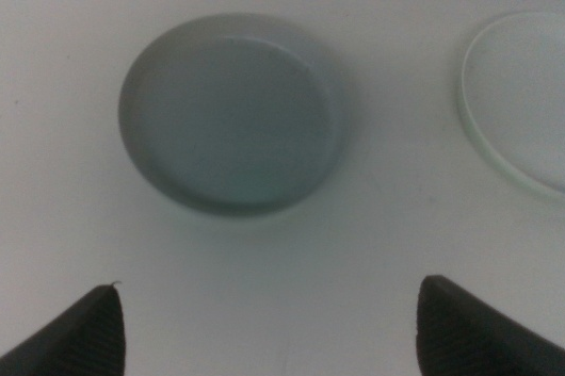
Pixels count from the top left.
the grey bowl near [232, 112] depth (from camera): 0.395 meters
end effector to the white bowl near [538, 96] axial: 0.323 meters
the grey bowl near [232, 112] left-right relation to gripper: Left
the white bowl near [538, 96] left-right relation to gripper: Right
